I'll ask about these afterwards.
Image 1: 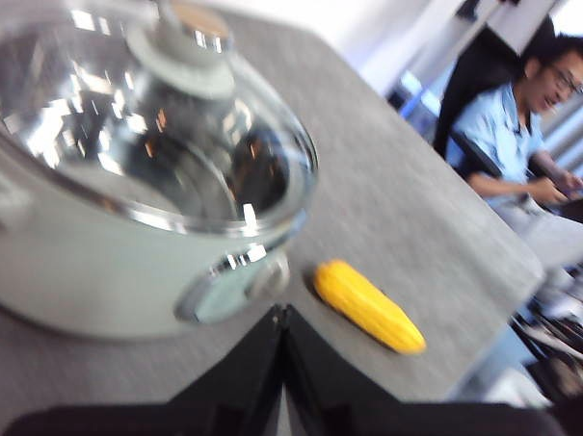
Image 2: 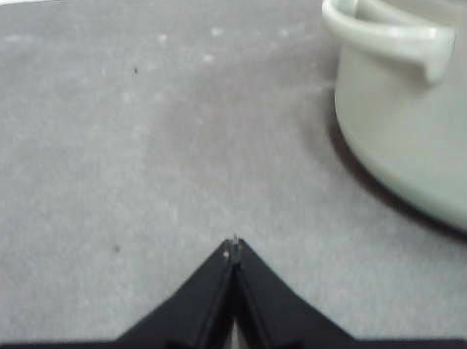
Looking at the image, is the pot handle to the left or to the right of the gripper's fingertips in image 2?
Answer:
Right
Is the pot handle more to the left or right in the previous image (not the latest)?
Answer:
Left
